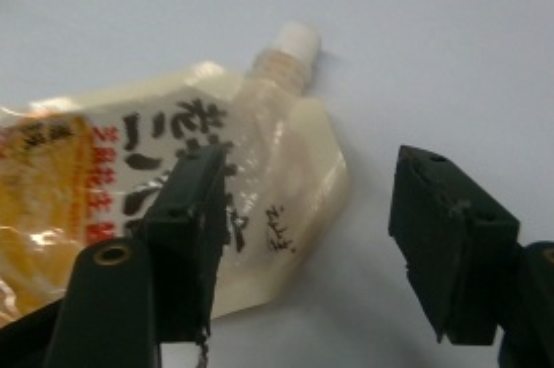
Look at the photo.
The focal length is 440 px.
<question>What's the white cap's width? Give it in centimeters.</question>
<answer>1.6</answer>
